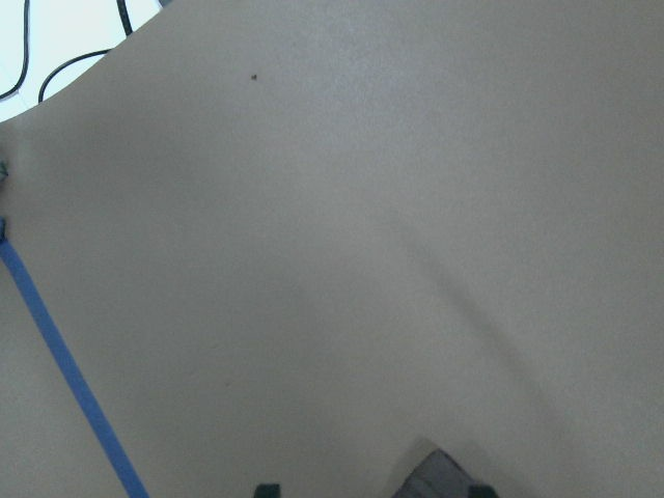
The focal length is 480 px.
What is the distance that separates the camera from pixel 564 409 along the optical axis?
230 mm

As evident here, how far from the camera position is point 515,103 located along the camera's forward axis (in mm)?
261

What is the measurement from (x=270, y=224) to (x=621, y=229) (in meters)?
0.18

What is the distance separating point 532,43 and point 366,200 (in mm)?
127

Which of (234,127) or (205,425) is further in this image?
(234,127)

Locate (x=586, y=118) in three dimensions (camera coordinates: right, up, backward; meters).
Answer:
(0.134, 0.068, -0.253)

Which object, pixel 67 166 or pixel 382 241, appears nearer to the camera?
pixel 382 241

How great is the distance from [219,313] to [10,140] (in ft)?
0.60

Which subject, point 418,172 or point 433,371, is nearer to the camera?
point 433,371

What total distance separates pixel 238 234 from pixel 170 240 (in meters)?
0.04

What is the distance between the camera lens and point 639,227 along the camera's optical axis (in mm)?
240

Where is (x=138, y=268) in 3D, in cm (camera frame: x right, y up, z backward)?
(-11.4, -1.2, -28.1)

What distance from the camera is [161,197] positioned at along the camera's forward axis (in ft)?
0.94

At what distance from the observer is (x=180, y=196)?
28.3 centimetres

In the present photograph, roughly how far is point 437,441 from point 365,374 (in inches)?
1.86

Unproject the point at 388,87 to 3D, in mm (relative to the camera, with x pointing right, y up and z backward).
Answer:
(32, 91, -274)

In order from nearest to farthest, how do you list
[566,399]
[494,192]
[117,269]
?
[566,399], [494,192], [117,269]

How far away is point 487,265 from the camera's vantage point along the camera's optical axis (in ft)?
0.82

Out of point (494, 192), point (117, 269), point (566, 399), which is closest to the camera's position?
point (566, 399)

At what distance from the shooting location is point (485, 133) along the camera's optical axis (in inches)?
10.28

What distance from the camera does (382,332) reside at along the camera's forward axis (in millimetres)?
249

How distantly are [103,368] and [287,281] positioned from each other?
119 millimetres

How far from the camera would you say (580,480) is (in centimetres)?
22.0
